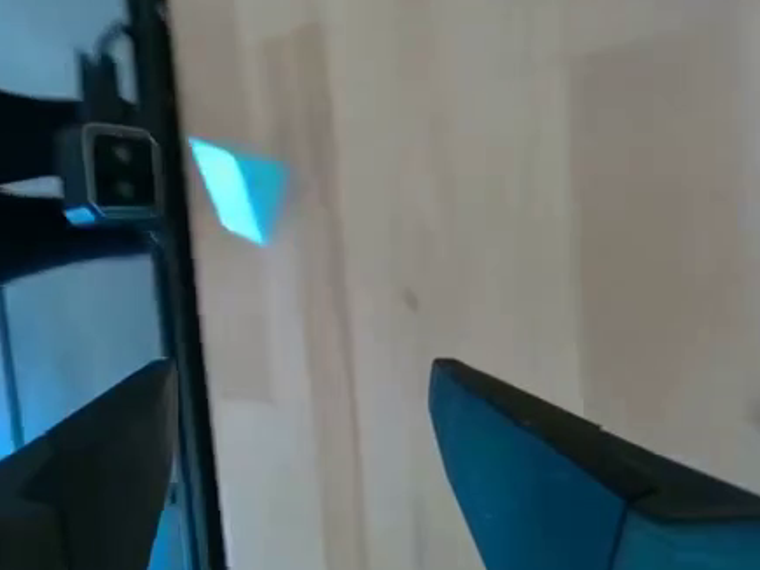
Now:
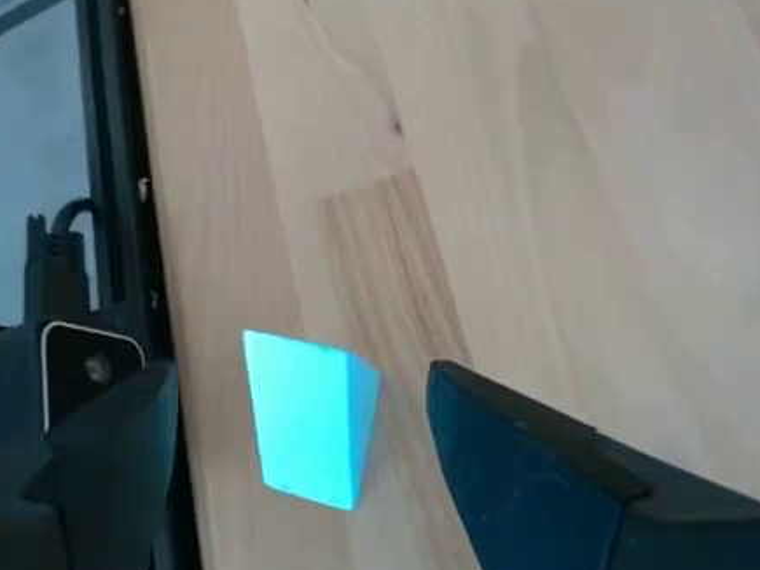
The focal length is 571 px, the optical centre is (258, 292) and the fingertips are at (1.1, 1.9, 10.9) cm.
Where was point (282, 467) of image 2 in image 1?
[227, 218]
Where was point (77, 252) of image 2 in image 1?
[114, 74]
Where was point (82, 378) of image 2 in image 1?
[114, 164]
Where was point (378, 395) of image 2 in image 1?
[286, 187]
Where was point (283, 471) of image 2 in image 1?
[229, 220]
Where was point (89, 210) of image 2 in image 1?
[123, 33]
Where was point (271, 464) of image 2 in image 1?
[222, 215]
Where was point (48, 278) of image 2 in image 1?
[93, 93]
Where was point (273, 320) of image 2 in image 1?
[231, 128]
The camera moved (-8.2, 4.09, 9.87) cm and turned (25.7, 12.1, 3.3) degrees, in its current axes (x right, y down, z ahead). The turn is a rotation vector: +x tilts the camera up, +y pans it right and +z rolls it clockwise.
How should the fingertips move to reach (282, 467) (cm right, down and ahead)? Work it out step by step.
In image 1: (227, 218)
Lens distortion: small
With the camera's turn undone = (227, 218) rotated by (-25.7, -12.1, -3.3) degrees = (100, 490)
Shift in x = 100 - 282 = -182 px
Pixels from centre = 100 - 258 = -158 px
Depth = (focal length * move right - pixels from centre * move ahead) / shift = (571 * (-8.2) - (-158) * 9.87) / (-182) = (-4682.2 - (-1559.46)) / (-182) = -3122.74 / (-182) = 17.2 cm
Right of the camera = (x - centre x) * depth / focal length = (282 - 258) * 17.2 / 571 = 0.7 cm
Down from the camera = (y - centre y) * depth / focal length = (467 - 292) * 17.2 / 571 = 5.3 cm
From the fingertips = (right, down, depth) - fingertips = (0.7, 5.3, 17.2) - (1.1, 1.9, 10.9) = (-0.4, 3.4, 6.3) cm
Between the fingers? no
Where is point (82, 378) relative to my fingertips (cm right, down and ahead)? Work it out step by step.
In image 1: (114, 164)
Lens distortion: small
With the camera's turn undone = (114, 164) rotated by (-25.7, -12.1, -3.3) degrees = (-27, 439)
Shift in x = -27 - 82 = -109 px
Pixels from centre = -27 - 258 = -285 px
Depth = (focal length * move right - pixels from centre * move ahead) / shift = (571 * (-8.2) - (-285) * 9.87) / (-109) = (-4682.2 - (-2812.95)) / (-109) = -1869.25 / (-109) = 17.1 cm
Right of the camera = (x - centre x) * depth / focal length = (82 - 258) * 17.1 / 571 = -5.3 cm
Down from the camera = (y - centre y) * depth / focal length = (378 - 292) * 17.1 / 571 = 2.6 cm
From the fingertips = (right, down, depth) - fingertips = (-5.3, 2.6, 17.1) - (1.1, 1.9, 10.9) = (-6.4, 0.7, 6.2) cm
Between the fingers? no
